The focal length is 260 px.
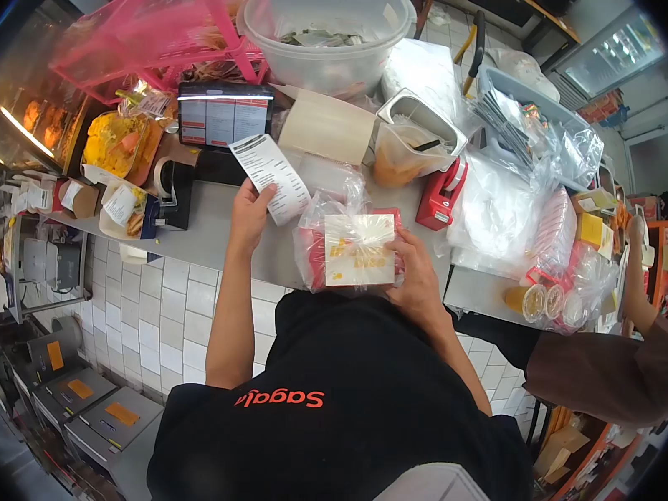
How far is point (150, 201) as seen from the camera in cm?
48.6

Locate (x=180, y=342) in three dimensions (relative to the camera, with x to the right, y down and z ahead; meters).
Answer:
(-1.009, 0.620, 1.402)

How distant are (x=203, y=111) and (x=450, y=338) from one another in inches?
26.50

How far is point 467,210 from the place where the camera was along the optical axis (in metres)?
0.50

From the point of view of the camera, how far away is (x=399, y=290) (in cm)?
38.7

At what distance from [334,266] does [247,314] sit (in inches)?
6.62

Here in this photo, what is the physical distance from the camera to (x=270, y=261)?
0.66 metres

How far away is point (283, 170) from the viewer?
0.44 metres

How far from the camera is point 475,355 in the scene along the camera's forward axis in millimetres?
1420

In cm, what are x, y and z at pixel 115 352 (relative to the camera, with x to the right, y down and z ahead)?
(-177.6, 85.7, 140.3)

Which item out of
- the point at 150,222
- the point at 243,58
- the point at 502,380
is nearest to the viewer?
the point at 243,58

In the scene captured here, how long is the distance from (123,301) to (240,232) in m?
1.75

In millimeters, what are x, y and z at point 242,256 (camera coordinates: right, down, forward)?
(-147, 11, 398)

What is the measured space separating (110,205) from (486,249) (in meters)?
0.88

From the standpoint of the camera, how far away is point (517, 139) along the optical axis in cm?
45.6

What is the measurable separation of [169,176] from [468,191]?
2.155 ft

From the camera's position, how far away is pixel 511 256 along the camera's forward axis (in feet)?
1.75

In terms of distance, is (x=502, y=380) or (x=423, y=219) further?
(x=502, y=380)

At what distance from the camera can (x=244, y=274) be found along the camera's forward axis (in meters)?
0.40

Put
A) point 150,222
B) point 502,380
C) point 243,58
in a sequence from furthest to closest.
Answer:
point 502,380, point 150,222, point 243,58

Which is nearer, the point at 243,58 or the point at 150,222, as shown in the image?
the point at 243,58

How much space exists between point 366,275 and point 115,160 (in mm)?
702
